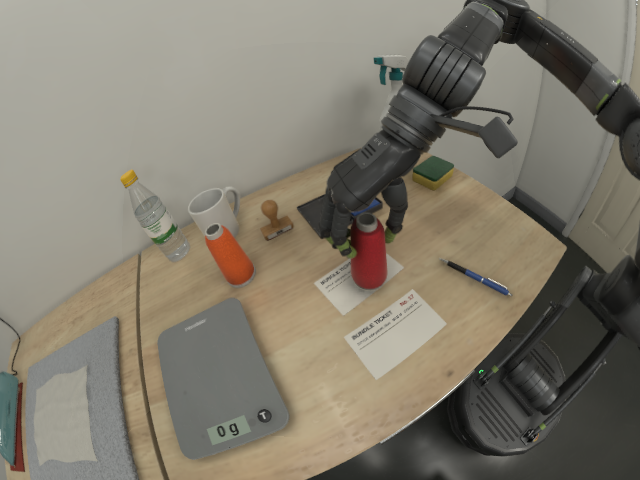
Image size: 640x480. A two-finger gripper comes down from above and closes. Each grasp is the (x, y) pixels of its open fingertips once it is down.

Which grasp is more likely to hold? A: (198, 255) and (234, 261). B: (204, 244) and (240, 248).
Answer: B

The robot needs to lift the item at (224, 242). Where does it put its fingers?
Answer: [[206, 257], [240, 235]]

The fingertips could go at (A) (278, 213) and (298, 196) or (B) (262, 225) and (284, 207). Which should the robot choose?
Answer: B

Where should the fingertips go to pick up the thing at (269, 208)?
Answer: [[258, 220], [285, 208]]

